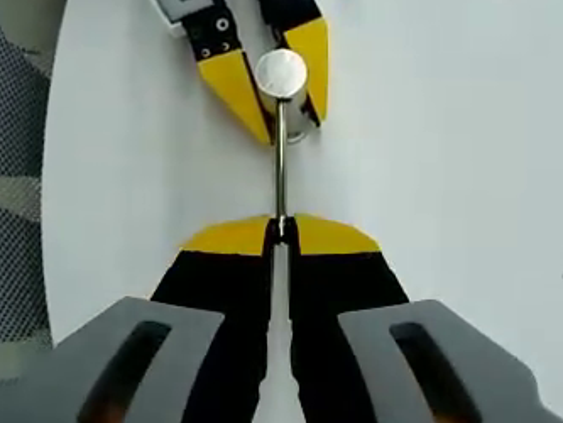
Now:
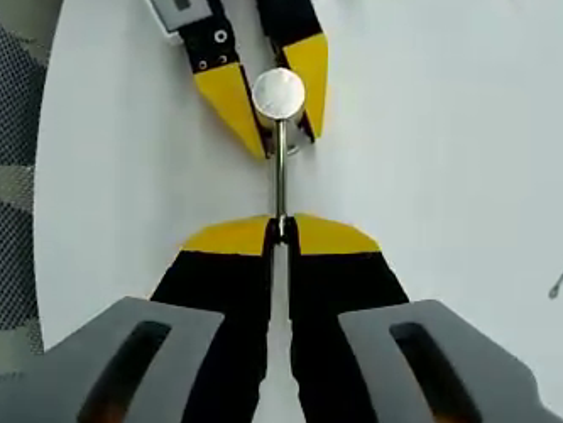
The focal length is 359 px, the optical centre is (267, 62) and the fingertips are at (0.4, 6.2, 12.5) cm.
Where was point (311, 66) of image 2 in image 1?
[312, 49]
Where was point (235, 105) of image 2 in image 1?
[239, 91]
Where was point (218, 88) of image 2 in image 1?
[222, 75]
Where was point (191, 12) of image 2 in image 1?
[193, 2]
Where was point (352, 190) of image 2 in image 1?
[353, 185]
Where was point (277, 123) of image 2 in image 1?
[278, 108]
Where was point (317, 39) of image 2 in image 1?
[316, 23]
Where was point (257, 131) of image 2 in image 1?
[261, 115]
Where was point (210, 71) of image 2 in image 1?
[213, 59]
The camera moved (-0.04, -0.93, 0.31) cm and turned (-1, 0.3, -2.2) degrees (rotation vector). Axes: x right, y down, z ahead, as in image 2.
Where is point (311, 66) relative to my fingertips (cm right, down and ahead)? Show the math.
Match in image 1: (312, 49)
Lens distortion: small
Corrected for the turn = (312, 49) rotated by (1, -0.3, 2.2) degrees = (311, 44)
Parallax in y = 44 - 66 = -22 px
Pixels from centre = 44 - 62 = -18 px
Depth = (focal length * move down - pixels from centre * move ahead) / parallax = (359 * (-0.93) - (-18) * 0.31) / (-22) = (-333.87 - (-5.58)) / (-22) = -328.29 / (-22) = 14.9 cm
Right of the camera = (x - centre x) * depth / focal length = (311 - 267) * 14.9 / 359 = 1.8 cm
Down from the camera = (y - centre y) * depth / focal length = (66 - 62) * 14.9 / 359 = 0.2 cm
Offset = (right, down, depth) - fingertips = (1.8, 0.2, 14.9) - (0.4, 6.2, 12.5) = (1.4, -6.0, 2.4) cm
Between the fingers? no
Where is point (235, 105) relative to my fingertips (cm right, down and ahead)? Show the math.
Match in image 1: (239, 91)
Lens distortion: small
Corrected for the turn = (239, 91) rotated by (1, -0.3, 2.2) degrees = (236, 84)
Parallax in y = 84 - 105 = -21 px
Pixels from centre = 84 - 62 = 22 px
Depth = (focal length * move down - pixels from centre * move ahead) / parallax = (359 * (-0.93) - 22 * 0.31) / (-21) = (-333.87 - 6.82) / (-21) = -340.69 / (-21) = 16.2 cm
Right of the camera = (x - centre x) * depth / focal length = (235 - 267) * 16.2 / 359 = -1.4 cm
Down from the camera = (y - centre y) * depth / focal length = (105 - 62) * 16.2 / 359 = 1.9 cm
Offset = (right, down, depth) - fingertips = (-1.4, 1.9, 16.2) - (0.4, 6.2, 12.5) = (-1.8, -4.3, 3.7) cm
Between the fingers? no
